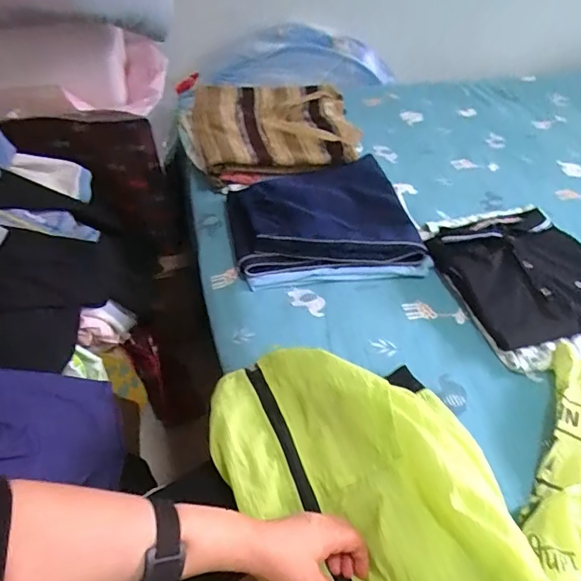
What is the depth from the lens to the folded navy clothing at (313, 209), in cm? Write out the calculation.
Edge pixels: (234, 257), (413, 222)
Physical span across the line of sight ≈ 30.8 cm
Apparent span = √((413 - 234)² + (257 - 222)²) = 182 px
Focal length ≈ 480 px
Distance from the camera = focal length · physical span / apparent span = 480 · 30.8 / 182 = 81.2 cm
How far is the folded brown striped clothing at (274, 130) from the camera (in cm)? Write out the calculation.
Edge pixels: (192, 138), (360, 132)
Physical span across the line of sight ≈ 31.5 cm
Apparent span = √((360 - 192)² + (138 - 132)²) = 168 px
Distance from the camera = focal length · physical span / apparent span = 480 · 31.5 / 168 = 90.0 cm
